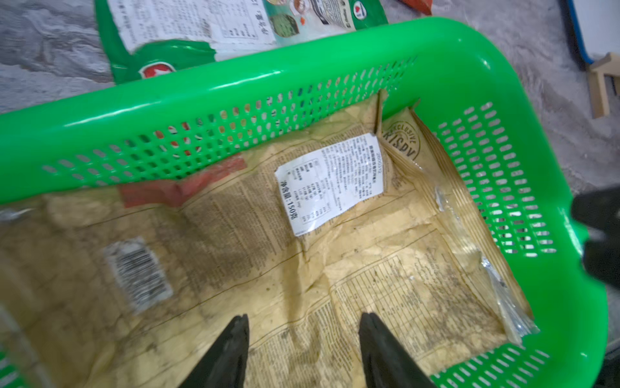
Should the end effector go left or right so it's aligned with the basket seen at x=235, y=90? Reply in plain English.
With respect to the fingers, the basket seen at x=235, y=90 is located on the left.
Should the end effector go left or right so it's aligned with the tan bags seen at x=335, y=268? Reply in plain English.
With respect to the fingers, the tan bags seen at x=335, y=268 is located on the right.
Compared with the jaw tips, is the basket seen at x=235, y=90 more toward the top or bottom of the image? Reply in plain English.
The basket seen at x=235, y=90 is closer to the top edge than the jaw tips.
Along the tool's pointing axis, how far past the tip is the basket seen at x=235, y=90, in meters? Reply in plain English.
The axial distance from the jaws to the basket seen at x=235, y=90 is 0.065 m.
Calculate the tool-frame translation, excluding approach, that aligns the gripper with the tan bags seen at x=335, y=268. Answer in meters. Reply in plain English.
The alignment correction needed for the tan bags seen at x=335, y=268 in the gripper's own frame is 0.024 m to the right and 0.034 m down.
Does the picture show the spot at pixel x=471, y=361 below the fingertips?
Yes.
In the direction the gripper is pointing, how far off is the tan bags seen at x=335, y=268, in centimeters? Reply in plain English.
Ignoring sideways offset, the tan bags seen at x=335, y=268 is ahead of the fingertips along the gripper's pointing direction by 6.5 cm.
